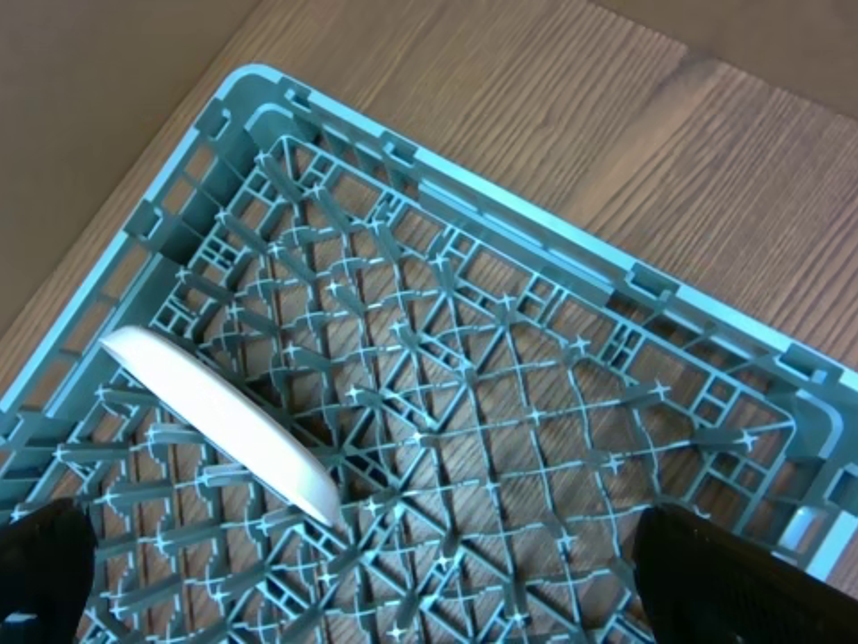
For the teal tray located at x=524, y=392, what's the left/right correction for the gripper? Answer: right: 0.120 m
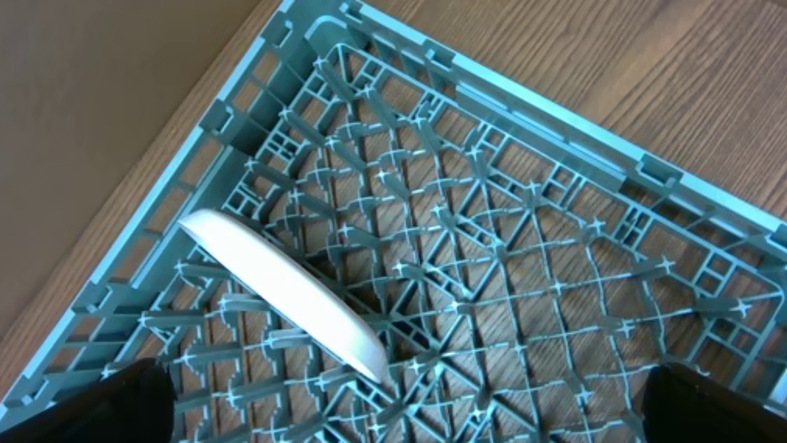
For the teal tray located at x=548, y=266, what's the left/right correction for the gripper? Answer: right: 0.119 m
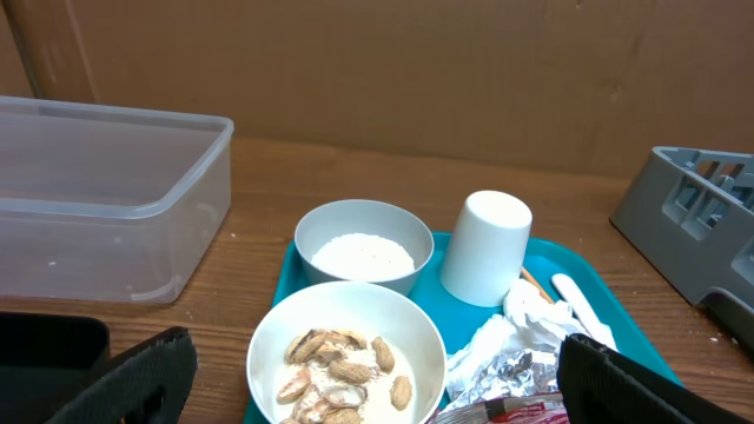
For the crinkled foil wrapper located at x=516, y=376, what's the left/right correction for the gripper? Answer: right: 0.091 m
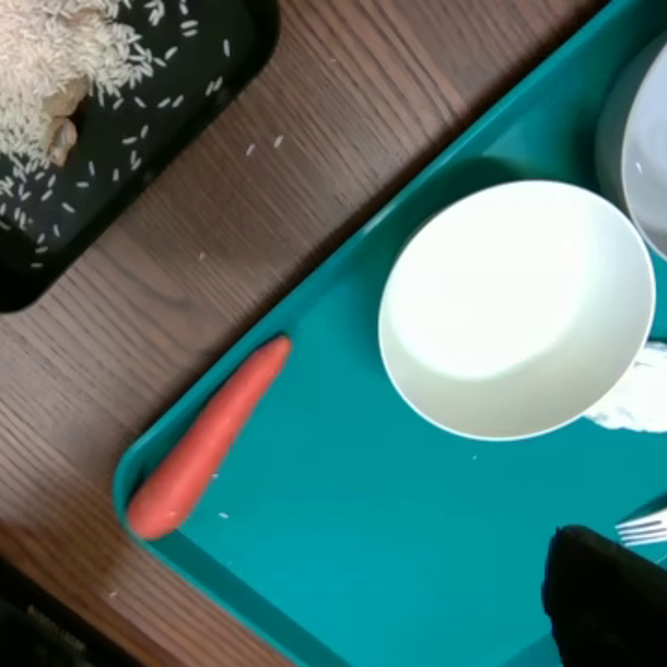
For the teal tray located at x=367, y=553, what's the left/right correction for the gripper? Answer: right: 0.064 m
